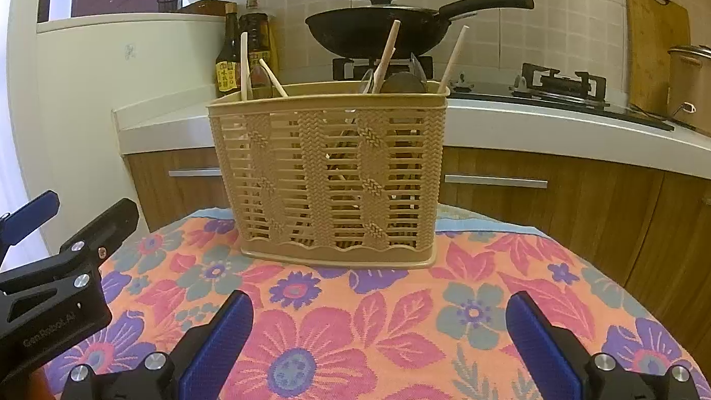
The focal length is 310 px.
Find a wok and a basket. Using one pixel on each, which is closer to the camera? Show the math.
Wok: pixel (356, 33), depth ~ 52.6 cm
Basket: pixel (330, 174), depth ~ 22.8 cm
Compare the depths: 22.8 < 52.6
Closer: basket
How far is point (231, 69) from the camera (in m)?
0.704
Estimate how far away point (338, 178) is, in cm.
23.0
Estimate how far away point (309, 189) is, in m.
0.235
